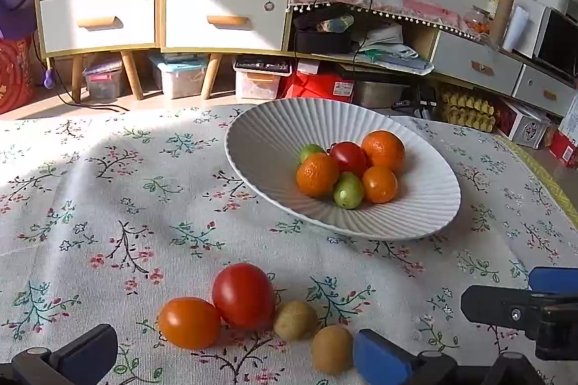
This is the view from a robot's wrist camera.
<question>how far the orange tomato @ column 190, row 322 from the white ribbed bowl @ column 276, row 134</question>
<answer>8.0in</answer>
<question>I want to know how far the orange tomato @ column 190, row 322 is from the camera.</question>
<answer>7.3in</answer>
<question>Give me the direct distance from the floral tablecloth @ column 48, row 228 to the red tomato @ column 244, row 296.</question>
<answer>6.3in</answer>
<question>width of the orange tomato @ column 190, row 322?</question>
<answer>1.3in</answer>
